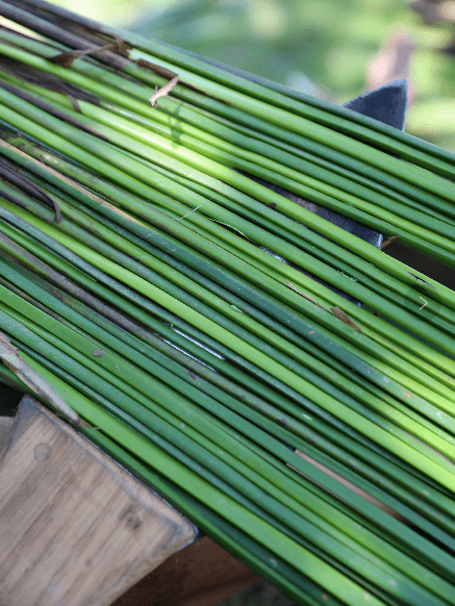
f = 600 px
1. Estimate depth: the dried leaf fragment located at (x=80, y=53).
391 millimeters
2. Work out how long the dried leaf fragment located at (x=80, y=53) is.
50 millimeters
